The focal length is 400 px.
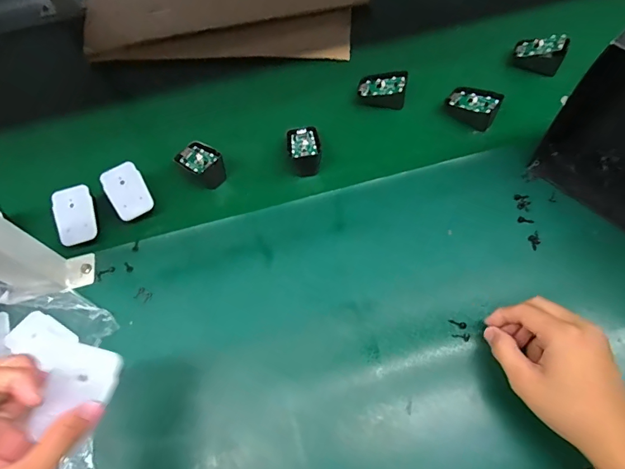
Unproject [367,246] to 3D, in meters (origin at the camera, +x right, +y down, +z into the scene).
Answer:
(0.065, 0.014, 0.471)

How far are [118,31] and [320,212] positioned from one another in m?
0.483

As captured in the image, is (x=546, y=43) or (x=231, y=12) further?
(x=231, y=12)

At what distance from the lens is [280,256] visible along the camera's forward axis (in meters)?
0.471

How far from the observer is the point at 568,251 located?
0.446 metres

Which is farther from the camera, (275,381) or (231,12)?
(231,12)

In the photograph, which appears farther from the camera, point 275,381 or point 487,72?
point 487,72

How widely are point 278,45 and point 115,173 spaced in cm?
32.2

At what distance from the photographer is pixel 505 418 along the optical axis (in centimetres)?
36.9

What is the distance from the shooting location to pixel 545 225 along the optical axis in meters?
0.461

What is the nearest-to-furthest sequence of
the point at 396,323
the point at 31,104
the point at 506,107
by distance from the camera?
1. the point at 396,323
2. the point at 506,107
3. the point at 31,104

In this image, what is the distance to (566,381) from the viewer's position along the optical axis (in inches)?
12.04

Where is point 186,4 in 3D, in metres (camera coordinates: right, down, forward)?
(-0.212, -0.388, 0.677)

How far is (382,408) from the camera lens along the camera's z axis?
0.391m

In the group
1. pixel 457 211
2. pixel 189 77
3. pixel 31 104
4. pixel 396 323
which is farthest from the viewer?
pixel 31 104

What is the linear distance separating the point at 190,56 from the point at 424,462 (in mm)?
636

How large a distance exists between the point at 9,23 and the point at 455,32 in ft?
2.532

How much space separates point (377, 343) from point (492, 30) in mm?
528

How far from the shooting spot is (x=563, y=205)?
18.65 inches

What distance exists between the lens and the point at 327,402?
40.7 cm

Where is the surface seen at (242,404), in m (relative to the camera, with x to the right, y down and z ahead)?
(-0.072, 0.177, 0.424)

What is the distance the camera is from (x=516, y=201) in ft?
1.564

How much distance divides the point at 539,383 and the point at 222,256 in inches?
13.24
